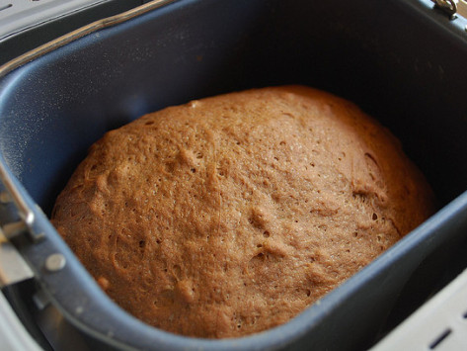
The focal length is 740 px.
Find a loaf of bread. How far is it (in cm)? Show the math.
Pixel: (238, 208)
Opposite edges: (63, 237), (422, 175)
Span in pixels = sqrt((422 - 63)**2 + (237 - 175)**2) = 364 px
Real span ~ 16.0 cm
Distance from the camera = focal length * real span / span in pixels = 740 * 16.0 / 364 = 32.5 cm
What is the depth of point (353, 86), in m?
0.41
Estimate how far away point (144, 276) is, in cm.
30.5
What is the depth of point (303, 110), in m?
0.36
